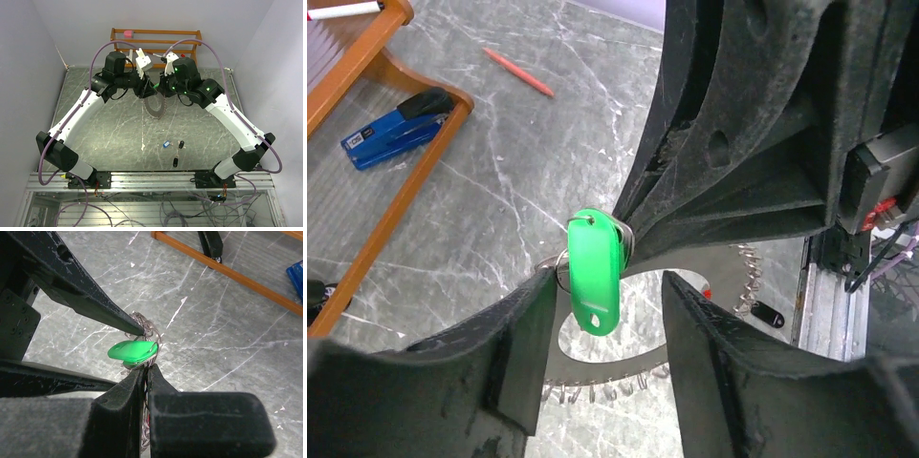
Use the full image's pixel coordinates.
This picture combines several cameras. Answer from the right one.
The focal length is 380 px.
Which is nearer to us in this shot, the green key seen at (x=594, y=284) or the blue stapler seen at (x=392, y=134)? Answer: the green key
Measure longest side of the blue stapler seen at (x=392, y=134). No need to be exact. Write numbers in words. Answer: six inches
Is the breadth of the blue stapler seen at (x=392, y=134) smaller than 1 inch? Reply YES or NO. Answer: NO
